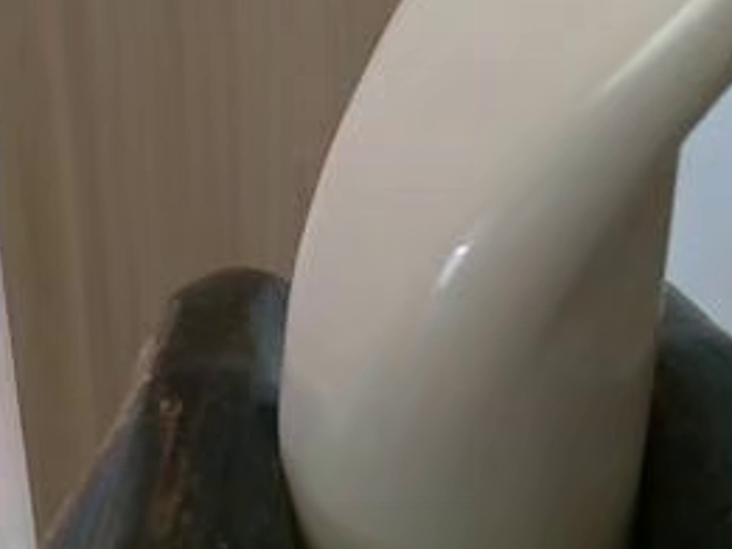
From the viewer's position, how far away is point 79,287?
798 millimetres

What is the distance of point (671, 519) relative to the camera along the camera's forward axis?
65mm

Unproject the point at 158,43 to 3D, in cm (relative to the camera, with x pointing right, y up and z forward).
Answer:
(-14.1, 15.6, 76.6)

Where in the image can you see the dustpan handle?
(520,348)

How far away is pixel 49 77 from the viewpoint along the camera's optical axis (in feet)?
2.382

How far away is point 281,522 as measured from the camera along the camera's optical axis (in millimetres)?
60

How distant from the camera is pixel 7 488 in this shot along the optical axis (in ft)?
2.926

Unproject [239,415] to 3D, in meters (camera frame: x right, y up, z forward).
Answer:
(-0.007, -0.008, 0.064)

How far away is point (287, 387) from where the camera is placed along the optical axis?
0.206 ft

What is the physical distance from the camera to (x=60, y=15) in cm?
71.6

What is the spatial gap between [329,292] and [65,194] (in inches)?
28.95

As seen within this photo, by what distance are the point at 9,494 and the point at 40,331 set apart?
0.175 metres

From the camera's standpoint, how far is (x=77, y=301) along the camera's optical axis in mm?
800

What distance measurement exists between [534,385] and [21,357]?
781mm
